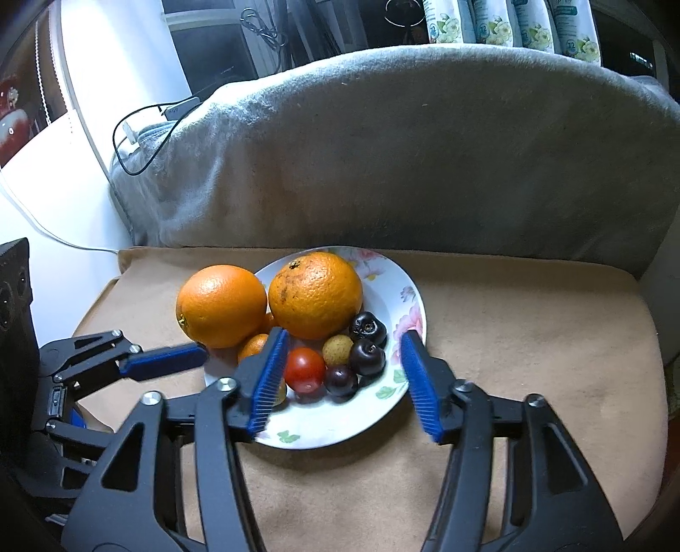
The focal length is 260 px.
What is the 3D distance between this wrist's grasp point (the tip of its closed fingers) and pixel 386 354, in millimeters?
54

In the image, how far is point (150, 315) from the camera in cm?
29.4

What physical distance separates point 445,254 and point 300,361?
0.150 meters

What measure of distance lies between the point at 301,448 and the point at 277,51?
40.5 cm

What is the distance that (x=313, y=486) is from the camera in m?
0.124

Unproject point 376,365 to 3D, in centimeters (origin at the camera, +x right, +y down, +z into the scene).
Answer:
(2.2, 6.1, 15.5)

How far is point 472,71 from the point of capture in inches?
4.41

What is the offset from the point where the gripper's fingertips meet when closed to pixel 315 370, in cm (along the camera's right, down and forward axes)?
(-1.9, 3.0, 3.2)

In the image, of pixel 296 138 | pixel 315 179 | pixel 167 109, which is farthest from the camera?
pixel 167 109

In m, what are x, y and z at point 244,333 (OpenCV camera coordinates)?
(-0.071, 0.048, 0.179)

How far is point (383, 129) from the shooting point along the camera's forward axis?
162 millimetres

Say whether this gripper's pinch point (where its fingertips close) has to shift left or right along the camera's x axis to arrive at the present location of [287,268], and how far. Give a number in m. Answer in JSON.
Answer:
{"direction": "left", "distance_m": 0.043}

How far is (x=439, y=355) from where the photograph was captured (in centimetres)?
17.0

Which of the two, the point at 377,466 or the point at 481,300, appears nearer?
the point at 377,466

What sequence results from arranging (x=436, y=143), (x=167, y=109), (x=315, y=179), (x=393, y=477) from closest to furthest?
(x=393, y=477)
(x=436, y=143)
(x=315, y=179)
(x=167, y=109)

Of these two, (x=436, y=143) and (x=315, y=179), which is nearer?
(x=436, y=143)

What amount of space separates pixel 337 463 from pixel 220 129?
0.281 metres

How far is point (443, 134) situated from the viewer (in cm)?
15.0

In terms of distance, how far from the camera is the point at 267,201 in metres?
0.231

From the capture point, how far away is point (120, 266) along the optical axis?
0.417m

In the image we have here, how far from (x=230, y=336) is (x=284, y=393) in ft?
0.182

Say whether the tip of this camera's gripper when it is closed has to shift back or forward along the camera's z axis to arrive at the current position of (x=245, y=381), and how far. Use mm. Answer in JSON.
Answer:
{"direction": "back", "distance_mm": 50}

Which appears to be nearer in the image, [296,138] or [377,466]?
[377,466]

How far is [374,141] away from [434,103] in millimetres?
51

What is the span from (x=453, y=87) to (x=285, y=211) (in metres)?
0.177

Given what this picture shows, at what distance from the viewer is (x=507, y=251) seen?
19.5 centimetres

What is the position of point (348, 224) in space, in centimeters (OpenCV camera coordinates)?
(0.6, -3.9, 23.2)
